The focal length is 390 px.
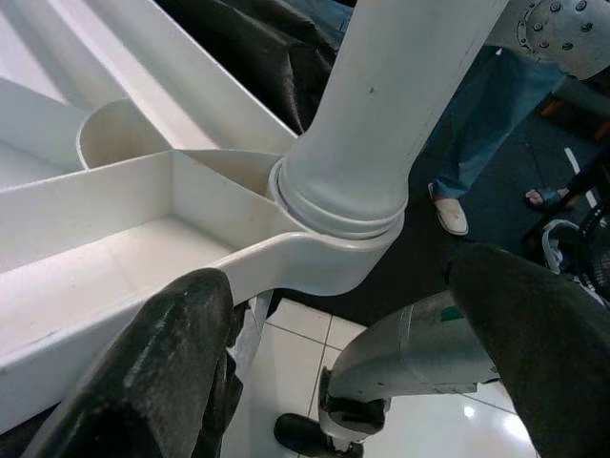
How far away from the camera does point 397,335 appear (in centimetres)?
41.7

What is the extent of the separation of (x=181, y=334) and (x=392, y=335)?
386mm

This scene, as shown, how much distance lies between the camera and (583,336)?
0.205ft

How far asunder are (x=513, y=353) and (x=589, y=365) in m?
0.017

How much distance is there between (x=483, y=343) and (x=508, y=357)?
0.034 feet

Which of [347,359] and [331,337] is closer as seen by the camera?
[347,359]

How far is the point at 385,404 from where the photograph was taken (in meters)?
0.519

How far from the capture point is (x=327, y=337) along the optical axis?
2.971 feet

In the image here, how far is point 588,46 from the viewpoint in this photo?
0.235 m

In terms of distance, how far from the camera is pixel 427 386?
1.328 ft

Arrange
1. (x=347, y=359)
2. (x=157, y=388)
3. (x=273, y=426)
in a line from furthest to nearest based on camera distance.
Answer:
(x=273, y=426) → (x=347, y=359) → (x=157, y=388)

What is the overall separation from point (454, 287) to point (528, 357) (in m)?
0.032

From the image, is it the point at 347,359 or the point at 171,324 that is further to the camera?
the point at 347,359

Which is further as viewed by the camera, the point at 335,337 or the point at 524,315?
the point at 335,337

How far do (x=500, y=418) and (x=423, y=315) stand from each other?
0.672 meters

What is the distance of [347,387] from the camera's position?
0.501 m

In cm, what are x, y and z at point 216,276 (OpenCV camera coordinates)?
(-2.3, 1.2, 9.7)

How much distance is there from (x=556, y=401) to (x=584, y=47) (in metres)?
0.256

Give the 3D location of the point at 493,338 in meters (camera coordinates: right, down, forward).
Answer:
(0.040, 0.024, 0.084)

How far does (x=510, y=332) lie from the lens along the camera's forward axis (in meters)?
0.078

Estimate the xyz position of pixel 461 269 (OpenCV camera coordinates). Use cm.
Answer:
(3.9, 1.0, 10.0)

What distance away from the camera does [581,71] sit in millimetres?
247

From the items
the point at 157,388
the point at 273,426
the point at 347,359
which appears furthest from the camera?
the point at 273,426
